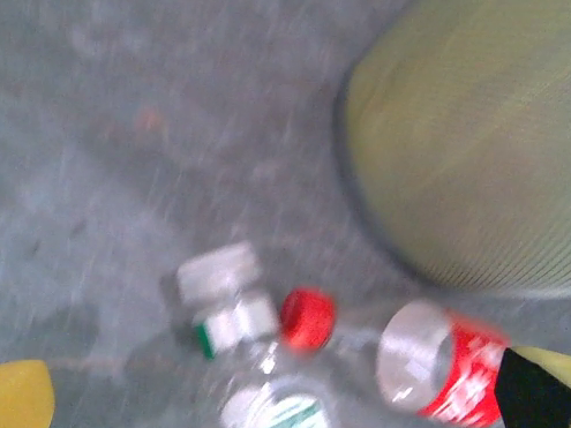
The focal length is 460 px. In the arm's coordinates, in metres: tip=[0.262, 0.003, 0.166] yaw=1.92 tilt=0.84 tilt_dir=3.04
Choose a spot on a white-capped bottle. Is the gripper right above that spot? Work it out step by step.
White-capped bottle: at (249, 353)
Spot straight below the gripper: (140, 350)
Error right in the image ≈ 0.046 m
Error up in the image ≈ -0.001 m
Image right, in the arm's axes = (cos(yaw), sin(yaw)) = (cos(1.92), sin(1.92)) = (-0.342, 0.940)
Image up, in the arm's axes = (-sin(yaw), cos(yaw)) = (-0.940, -0.342)
Move = error right * image right + error up * image up = 0.046 * (-0.342, 0.940) + (-0.001) * (-0.940, -0.342) = (-0.015, 0.044) m
Goal = tip + move = (0.262, 0.003) + (-0.015, 0.044) = (0.247, 0.047) m
Distance to move = sqrt((-0.015)^2 + 0.044^2) = 0.046 m
Lined up (within 0.02 m)? 0.046 >= 0.02, so no
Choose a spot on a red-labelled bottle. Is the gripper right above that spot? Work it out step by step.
Red-labelled bottle: at (445, 370)
Spot straight below the gripper: (140, 350)
Error right in the image ≈ 0.144 m
Error up in the image ≈ -0.011 m
Image right, in the arm's axes = (cos(yaw), sin(yaw)) = (cos(1.92), sin(1.92)) = (-0.342, 0.940)
Image up, in the arm's axes = (-sin(yaw), cos(yaw)) = (-0.940, -0.342)
Move = error right * image right + error up * image up = 0.144 * (-0.342, 0.940) + (-0.011) * (-0.940, -0.342) = (-0.039, 0.139) m
Goal = tip + move = (0.262, 0.003) + (-0.039, 0.139) = (0.223, 0.142) m
Distance to move = sqrt((-0.039)^2 + 0.139^2) = 0.144 m
Lined up (within 0.02 m)? 0.144 >= 0.02, so no
